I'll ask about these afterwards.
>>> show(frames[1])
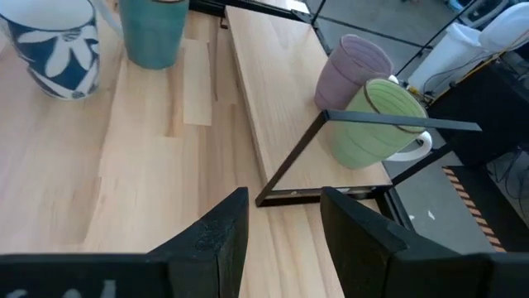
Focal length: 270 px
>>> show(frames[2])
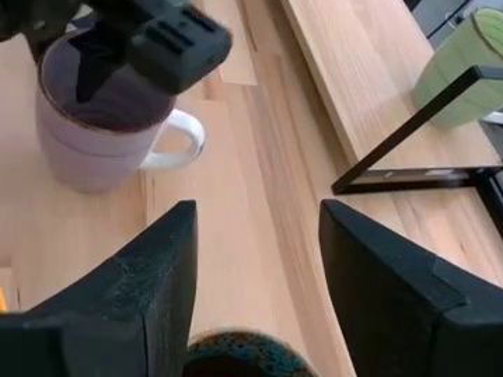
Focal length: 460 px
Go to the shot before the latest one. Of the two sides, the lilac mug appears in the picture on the right.
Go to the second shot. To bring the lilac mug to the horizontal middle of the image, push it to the right.
